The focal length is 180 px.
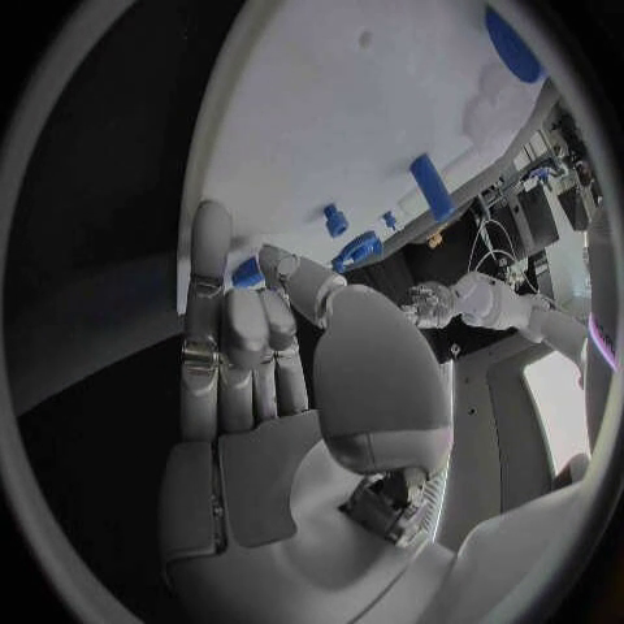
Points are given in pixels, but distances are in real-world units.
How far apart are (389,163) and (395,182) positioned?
0.123ft

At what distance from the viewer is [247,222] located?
2.83 inches

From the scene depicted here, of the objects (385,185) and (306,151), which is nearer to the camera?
(306,151)

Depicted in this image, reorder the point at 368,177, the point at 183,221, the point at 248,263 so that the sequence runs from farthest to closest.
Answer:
the point at 248,263 > the point at 368,177 > the point at 183,221

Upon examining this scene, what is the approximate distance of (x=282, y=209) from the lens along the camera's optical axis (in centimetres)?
7.8

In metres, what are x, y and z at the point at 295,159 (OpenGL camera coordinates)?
(-0.004, 0.043, -0.053)

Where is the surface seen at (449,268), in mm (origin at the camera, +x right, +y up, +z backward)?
(2069, 507, -2061)

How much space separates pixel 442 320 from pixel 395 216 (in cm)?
27.2

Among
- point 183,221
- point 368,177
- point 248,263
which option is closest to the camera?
point 183,221

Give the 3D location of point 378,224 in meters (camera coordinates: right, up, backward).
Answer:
(0.099, 0.097, -0.222)

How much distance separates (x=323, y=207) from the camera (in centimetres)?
9.5

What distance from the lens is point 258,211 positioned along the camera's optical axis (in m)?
0.069

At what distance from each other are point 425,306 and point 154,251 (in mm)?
480

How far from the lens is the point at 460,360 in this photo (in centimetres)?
239.3

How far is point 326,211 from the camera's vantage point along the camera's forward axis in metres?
0.096

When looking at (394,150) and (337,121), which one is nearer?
(337,121)

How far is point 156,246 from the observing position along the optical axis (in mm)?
71

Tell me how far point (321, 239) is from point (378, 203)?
6.3 centimetres

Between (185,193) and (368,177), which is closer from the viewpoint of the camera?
(185,193)

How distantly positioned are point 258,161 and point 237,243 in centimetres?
6.4

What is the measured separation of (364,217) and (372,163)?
0.311 feet

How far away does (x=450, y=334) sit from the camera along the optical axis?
8.375 feet

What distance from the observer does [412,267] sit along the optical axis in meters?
2.401
